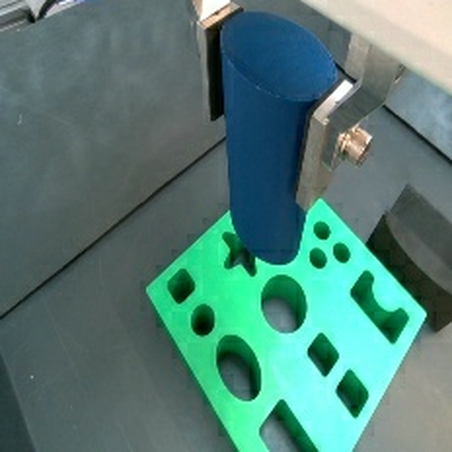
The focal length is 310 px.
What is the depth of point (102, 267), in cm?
40.2
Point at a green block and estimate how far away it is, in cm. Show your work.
Position in the image: (324, 380)
Endpoints: (211, 402), (372, 255)
Size in pixels = √((372 - 211)² + (402 - 255)²) = 218 px
Actual size ≈ 22.8 cm
Distance from the camera = focal length · actual size / size in pixels = 310 · 22.8 / 218 = 32.4 cm
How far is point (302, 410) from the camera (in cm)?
29.6
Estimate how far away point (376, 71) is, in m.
0.097
